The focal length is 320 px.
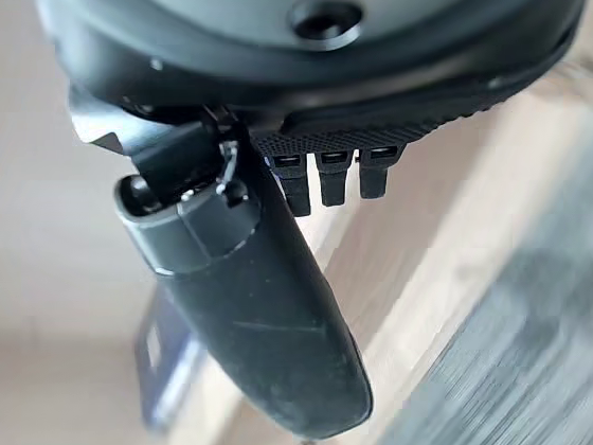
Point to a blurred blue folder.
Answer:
[161, 359]

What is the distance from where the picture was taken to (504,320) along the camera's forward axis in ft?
1.89

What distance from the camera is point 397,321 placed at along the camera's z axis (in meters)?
0.65

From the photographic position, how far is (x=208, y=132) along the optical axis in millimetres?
59

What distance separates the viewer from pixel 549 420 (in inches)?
19.32

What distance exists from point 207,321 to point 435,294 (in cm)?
61.8

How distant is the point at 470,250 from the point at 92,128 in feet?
2.07

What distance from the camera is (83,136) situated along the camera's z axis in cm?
6.1

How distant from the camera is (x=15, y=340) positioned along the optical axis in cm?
56.2

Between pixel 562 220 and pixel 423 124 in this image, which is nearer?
pixel 423 124

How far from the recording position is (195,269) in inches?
2.46

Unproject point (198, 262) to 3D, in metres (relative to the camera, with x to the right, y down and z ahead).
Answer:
(-0.019, 0.008, 0.062)

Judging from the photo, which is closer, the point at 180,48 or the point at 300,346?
the point at 180,48

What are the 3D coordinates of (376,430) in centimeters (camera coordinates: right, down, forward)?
(16.3, 42.7, 63.6)

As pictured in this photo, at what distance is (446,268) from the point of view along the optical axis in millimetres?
602

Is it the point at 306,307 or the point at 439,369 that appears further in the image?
the point at 439,369

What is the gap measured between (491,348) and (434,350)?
96 millimetres

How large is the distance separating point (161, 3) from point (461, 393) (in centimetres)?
72.9
